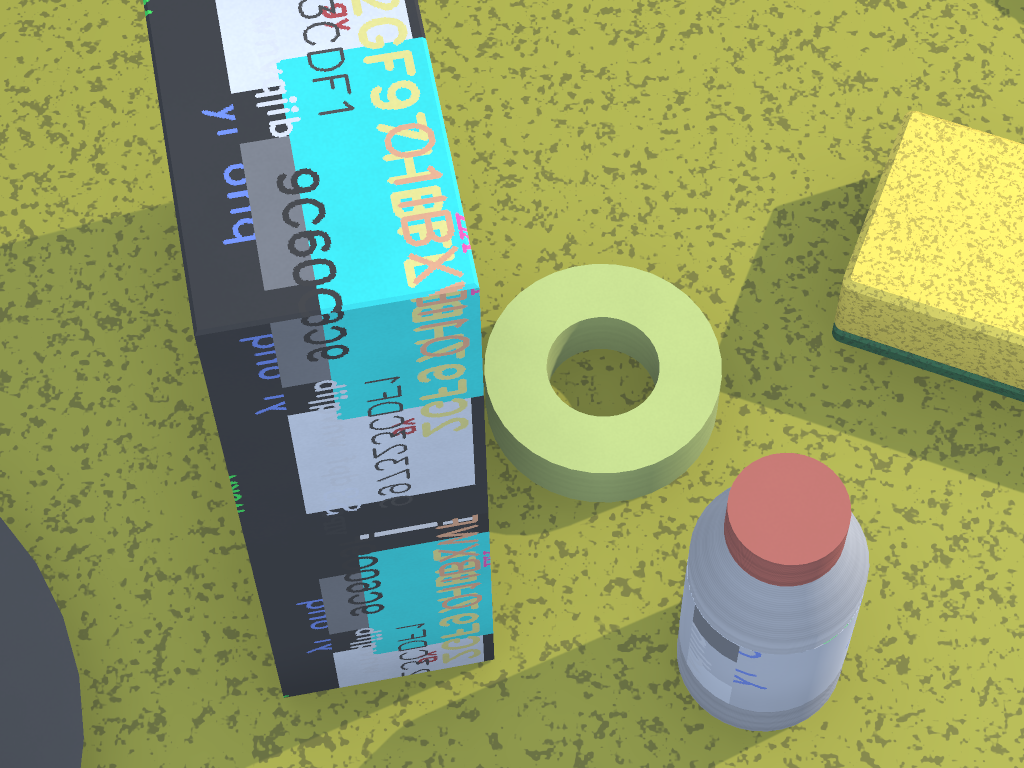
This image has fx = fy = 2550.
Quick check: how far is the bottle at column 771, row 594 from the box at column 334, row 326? 15.7 centimetres.
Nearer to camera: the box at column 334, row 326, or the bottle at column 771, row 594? The box.
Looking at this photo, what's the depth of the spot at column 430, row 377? 54.8 centimetres.
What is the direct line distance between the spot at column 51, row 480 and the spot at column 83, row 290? 6.3 centimetres.
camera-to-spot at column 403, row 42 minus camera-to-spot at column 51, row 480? -18.1 centimetres.
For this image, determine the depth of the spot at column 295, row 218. 52.5 centimetres.
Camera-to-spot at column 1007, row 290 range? 71.4 centimetres.
